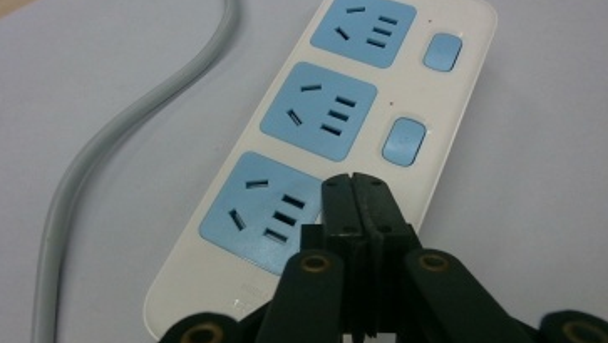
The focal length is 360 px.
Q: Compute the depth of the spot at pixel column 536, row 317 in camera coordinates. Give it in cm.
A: 12.4 cm
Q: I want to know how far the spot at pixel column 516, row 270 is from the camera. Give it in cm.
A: 13.1 cm
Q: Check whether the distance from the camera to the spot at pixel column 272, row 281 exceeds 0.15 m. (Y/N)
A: N
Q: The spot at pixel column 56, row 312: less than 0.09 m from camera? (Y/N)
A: N
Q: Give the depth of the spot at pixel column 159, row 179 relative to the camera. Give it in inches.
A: 6.5 in
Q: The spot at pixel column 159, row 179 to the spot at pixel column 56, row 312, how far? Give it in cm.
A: 6.5 cm
